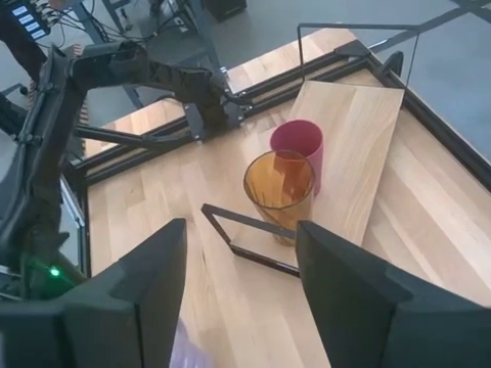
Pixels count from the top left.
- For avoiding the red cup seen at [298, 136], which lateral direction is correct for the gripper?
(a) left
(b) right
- (a)
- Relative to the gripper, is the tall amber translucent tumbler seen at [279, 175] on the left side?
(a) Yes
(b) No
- (b)
